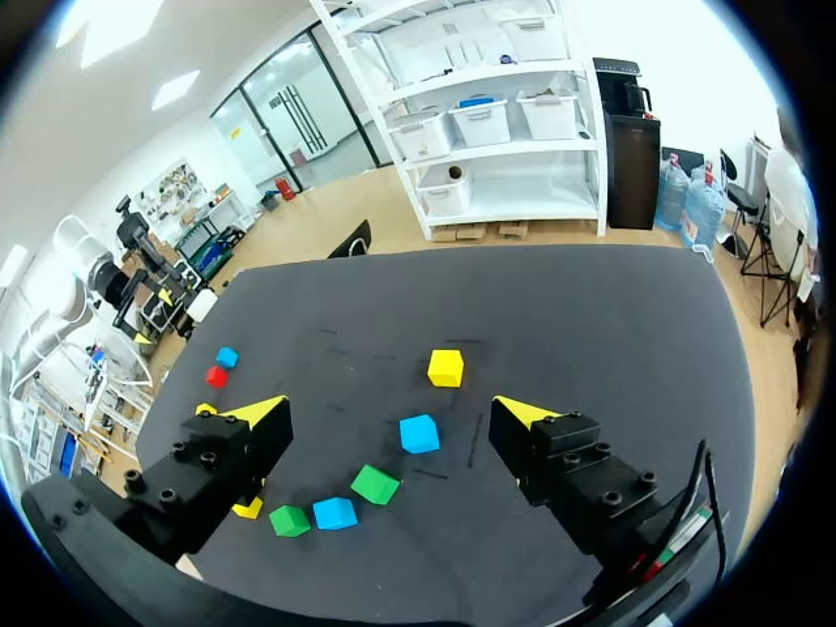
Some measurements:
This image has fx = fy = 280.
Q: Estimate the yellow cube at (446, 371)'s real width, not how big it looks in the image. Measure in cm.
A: It's about 3.6 cm across.
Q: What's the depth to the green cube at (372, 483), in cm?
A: Roughly 21.8 cm from the viewpoint.
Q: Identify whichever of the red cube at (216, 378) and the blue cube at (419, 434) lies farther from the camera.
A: The red cube is further.
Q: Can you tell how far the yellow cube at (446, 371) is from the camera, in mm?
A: The camera is 275 mm from the yellow cube at (446, 371).
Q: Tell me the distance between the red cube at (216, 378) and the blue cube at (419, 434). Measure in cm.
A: About 41.7 cm, straight-line.
